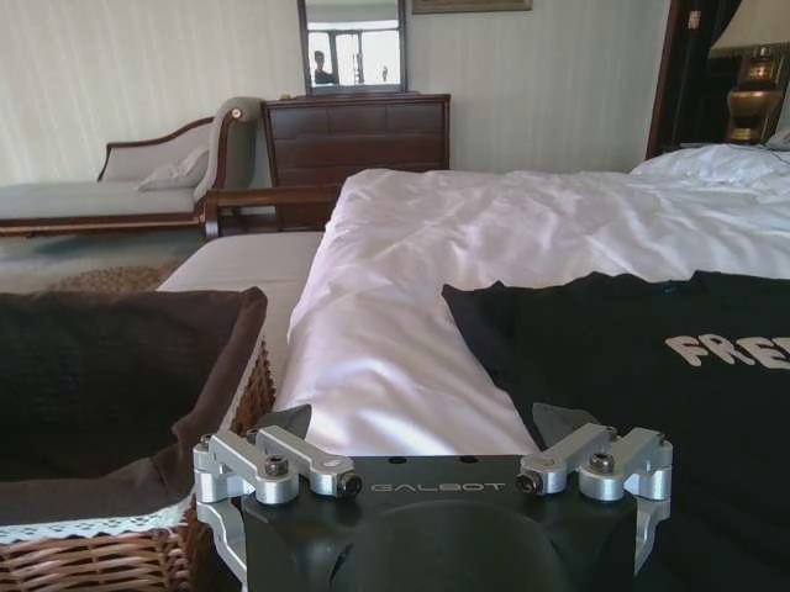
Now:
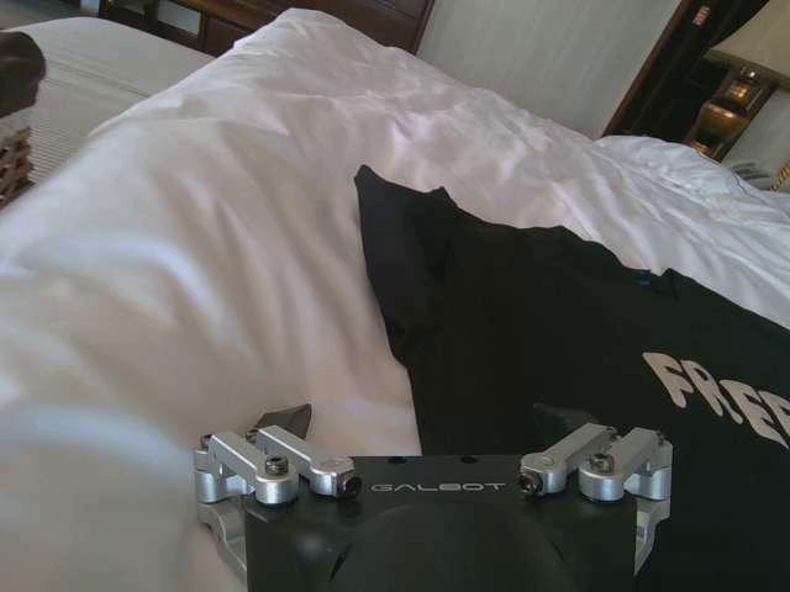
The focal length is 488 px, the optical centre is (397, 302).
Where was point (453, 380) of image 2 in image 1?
[533, 389]
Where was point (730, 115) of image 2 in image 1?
[759, 94]
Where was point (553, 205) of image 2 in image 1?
[590, 254]
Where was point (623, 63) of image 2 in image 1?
[638, 87]
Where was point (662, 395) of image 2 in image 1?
[680, 364]
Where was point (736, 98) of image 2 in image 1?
[757, 77]
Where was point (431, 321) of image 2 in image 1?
[512, 362]
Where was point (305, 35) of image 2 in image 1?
[368, 199]
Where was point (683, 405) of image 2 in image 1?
[698, 364]
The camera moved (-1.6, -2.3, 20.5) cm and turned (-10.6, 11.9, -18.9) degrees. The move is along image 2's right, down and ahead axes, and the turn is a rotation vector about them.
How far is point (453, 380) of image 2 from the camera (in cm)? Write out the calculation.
Match in image 1: (533, 389)
Lens distortion: small
Corrected for the turn = (533, 389) rotated by (10.6, -11.9, 18.9) degrees = (409, 319)
Disparity in y = 319 - 380 = -61 px
Pixels from centre = 319 - 302 = 17 px
Depth = (focal length * move down - pixels from centre * move ahead) / disparity = (488 * (-2.3) - 17 * 20.5) / (-61) = (-1122.4 - 348.5) / (-61) = -1470.9 / (-61) = 24.1 cm
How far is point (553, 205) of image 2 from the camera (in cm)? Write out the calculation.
Match in image 1: (590, 254)
Lens distortion: small
Corrected for the turn = (590, 254) rotated by (10.6, -11.9, 18.9) degrees = (504, 215)
Disparity in x = 504 - 553 = -49 px
Pixels from centre = 504 - 397 = 107 px
Depth = (focal length * move right - pixels from centre * move ahead) / disparity = (488 * (-1.6) - 107 * 20.5) / (-49) = (-780.8 - 2193.5) / (-49) = -2974.3 / (-49) = 60.7 cm
